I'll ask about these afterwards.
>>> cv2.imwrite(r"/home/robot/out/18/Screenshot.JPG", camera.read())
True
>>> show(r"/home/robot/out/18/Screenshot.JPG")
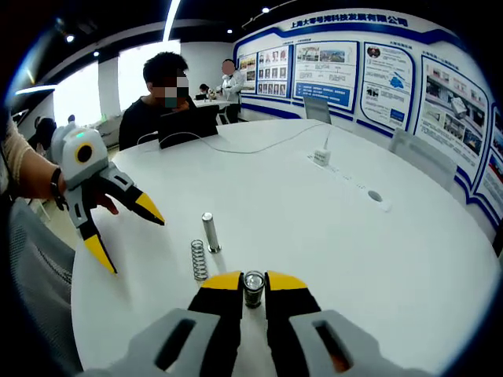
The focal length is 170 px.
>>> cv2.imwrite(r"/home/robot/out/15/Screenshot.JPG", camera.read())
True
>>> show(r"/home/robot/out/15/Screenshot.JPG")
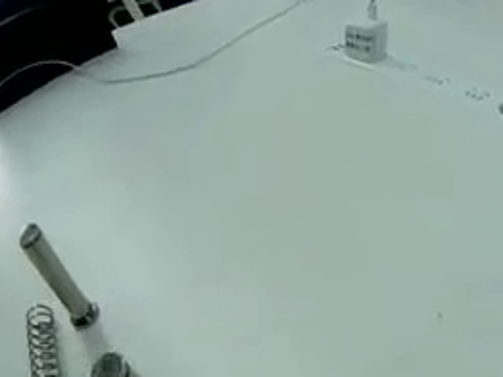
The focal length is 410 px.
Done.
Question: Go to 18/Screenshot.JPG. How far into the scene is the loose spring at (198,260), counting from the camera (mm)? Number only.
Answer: 180

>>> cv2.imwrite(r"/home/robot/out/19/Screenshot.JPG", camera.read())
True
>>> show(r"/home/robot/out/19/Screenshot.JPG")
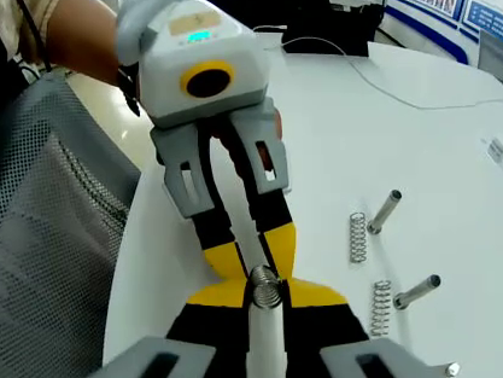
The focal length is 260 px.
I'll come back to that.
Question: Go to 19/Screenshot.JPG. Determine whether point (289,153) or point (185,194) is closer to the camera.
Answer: point (185,194)

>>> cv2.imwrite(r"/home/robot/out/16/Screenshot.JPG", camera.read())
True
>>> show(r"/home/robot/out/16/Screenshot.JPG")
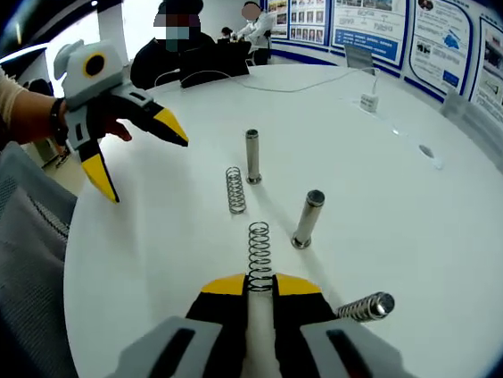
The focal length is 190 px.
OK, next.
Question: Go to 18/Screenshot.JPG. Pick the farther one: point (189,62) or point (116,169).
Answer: point (189,62)

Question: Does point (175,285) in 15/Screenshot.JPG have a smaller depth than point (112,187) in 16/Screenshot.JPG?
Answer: nope

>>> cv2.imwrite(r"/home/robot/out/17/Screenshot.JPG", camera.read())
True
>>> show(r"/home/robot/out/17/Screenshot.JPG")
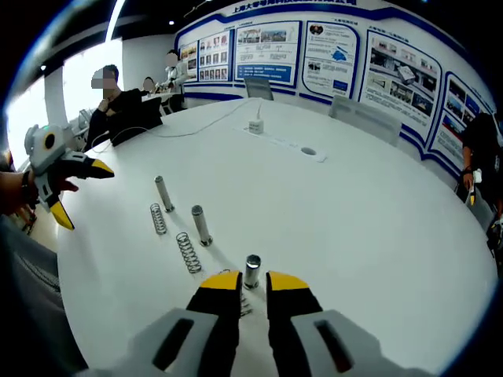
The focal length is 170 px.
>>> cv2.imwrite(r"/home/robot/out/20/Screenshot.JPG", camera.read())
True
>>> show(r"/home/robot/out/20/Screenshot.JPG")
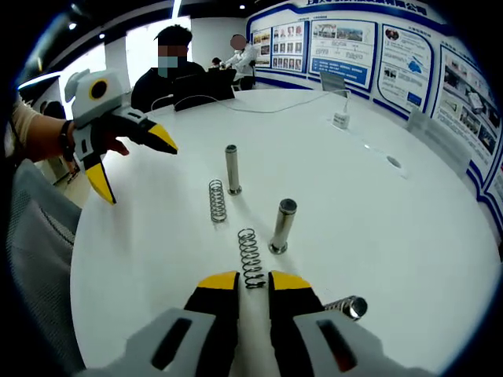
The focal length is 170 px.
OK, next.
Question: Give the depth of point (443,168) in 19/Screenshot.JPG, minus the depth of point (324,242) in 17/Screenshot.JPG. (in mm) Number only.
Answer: 98

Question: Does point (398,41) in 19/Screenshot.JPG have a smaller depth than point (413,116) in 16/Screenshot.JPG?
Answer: nope

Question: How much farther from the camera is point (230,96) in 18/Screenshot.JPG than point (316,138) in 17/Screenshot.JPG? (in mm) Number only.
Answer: 1724

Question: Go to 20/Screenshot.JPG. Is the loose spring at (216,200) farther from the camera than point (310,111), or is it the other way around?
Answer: point (310,111)

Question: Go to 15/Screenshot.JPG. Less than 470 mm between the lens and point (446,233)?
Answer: yep

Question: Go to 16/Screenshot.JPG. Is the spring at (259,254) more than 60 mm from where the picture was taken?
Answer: yep

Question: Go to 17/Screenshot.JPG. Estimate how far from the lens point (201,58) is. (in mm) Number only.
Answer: 2512

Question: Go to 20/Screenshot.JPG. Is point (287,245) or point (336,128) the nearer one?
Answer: point (287,245)

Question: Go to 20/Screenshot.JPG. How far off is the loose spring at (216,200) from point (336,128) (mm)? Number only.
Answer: 349

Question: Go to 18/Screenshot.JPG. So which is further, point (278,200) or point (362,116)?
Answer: point (362,116)

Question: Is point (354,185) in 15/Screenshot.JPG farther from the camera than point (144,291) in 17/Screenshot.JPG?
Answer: yep

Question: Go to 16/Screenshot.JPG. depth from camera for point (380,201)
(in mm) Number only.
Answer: 172

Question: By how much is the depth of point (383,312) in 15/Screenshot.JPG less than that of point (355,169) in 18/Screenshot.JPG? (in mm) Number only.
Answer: 241

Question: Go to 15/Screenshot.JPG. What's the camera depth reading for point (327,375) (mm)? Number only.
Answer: 142

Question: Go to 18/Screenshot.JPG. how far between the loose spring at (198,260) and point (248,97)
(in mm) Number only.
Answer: 4234

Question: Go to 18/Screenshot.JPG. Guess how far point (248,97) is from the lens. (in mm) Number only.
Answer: 3613

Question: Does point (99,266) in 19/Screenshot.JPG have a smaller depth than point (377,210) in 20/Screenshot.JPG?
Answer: nope

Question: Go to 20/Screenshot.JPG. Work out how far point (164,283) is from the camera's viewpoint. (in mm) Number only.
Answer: 113

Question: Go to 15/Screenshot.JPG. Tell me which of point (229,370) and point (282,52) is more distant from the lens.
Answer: point (282,52)

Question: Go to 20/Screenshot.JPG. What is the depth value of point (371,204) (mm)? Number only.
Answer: 178

